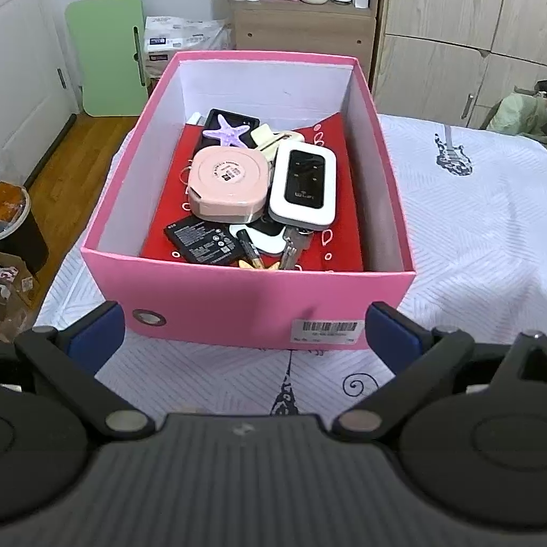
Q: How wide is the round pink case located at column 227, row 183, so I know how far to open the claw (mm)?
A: 70 millimetres
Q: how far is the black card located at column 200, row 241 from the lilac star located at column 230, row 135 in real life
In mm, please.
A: 135 millimetres
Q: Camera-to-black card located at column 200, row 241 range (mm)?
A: 351 millimetres
